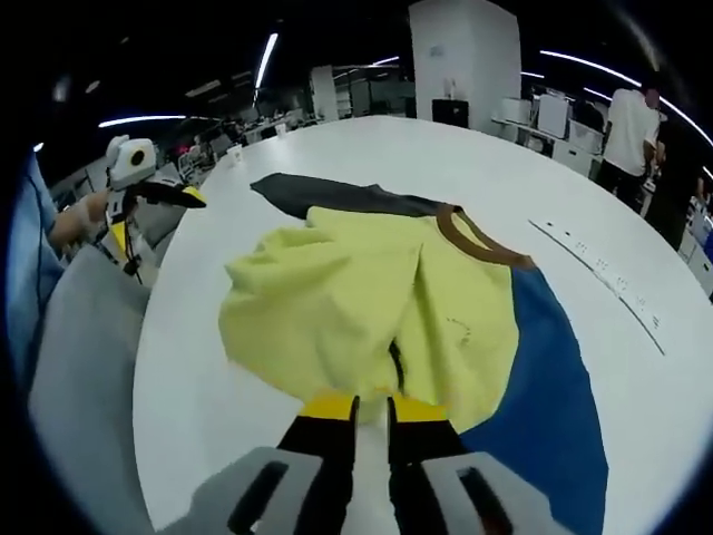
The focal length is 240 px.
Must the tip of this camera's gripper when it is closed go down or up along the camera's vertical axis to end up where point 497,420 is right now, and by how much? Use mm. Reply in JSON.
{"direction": "down", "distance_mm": 29}

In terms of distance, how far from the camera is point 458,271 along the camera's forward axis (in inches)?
8.11

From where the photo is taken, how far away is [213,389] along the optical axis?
0.491 ft

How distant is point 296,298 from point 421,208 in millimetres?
216

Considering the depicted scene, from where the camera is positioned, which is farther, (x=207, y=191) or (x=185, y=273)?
(x=207, y=191)

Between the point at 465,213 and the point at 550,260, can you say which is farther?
the point at 465,213

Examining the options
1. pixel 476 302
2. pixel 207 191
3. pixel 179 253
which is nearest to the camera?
pixel 476 302

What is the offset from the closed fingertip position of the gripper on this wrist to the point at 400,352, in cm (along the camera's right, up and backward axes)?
(0.9, 1.2, -1.5)

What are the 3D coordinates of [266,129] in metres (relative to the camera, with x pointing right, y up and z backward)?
(-2.095, 3.187, -3.740)

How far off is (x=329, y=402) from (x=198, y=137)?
20.082 feet

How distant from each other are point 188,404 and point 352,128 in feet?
3.87

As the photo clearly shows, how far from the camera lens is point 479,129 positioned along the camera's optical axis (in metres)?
1.93

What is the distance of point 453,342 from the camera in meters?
0.15

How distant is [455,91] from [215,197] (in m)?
2.49

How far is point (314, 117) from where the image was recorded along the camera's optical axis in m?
4.25

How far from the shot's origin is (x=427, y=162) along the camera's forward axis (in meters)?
0.47

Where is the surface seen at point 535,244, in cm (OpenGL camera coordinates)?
(21.3, 5.1, -24.2)

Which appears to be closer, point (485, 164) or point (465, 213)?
point (465, 213)

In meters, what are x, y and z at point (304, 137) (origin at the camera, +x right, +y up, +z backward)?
(-0.303, 0.697, -0.929)

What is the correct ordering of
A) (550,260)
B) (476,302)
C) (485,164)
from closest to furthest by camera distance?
(476,302)
(550,260)
(485,164)

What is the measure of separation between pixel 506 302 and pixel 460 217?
138 millimetres

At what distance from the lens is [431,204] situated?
300 mm

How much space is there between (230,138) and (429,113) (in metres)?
4.15

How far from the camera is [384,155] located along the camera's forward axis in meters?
0.52

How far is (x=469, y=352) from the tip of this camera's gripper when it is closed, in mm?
60

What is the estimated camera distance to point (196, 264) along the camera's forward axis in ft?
0.92

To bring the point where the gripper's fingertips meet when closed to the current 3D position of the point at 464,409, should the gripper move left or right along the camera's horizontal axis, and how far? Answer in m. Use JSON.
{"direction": "right", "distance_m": 0.043}
